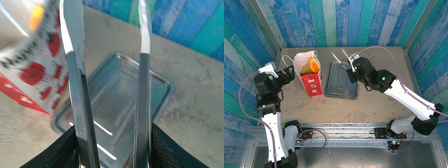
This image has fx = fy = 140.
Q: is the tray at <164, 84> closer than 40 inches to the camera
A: yep
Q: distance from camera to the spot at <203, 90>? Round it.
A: It's 19 inches away.
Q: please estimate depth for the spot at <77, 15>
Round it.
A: Approximately 5 inches.
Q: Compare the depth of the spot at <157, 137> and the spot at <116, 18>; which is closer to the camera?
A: Going with the spot at <157, 137>.
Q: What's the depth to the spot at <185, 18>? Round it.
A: 20 inches from the camera.
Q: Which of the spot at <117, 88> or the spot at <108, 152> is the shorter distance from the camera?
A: Looks like the spot at <108, 152>.
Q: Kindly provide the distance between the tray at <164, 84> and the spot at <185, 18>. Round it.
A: About 10 inches.
